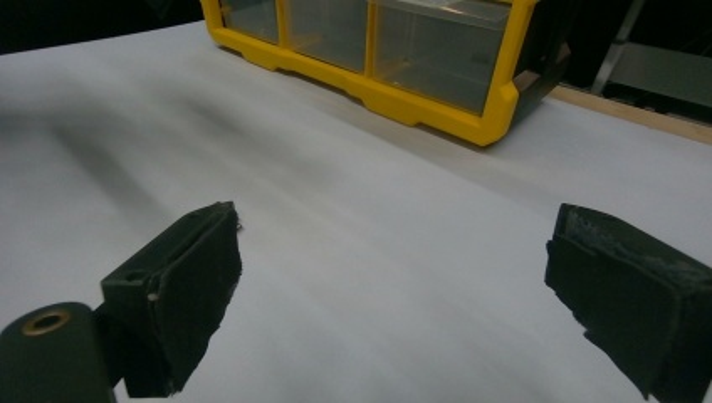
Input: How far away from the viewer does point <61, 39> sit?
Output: 52 cm
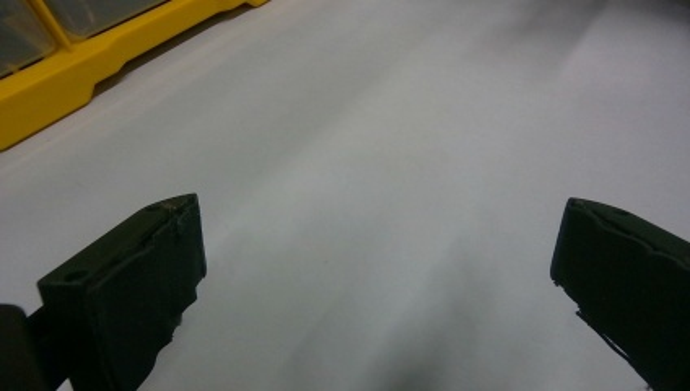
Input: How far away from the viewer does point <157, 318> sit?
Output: 7 cm
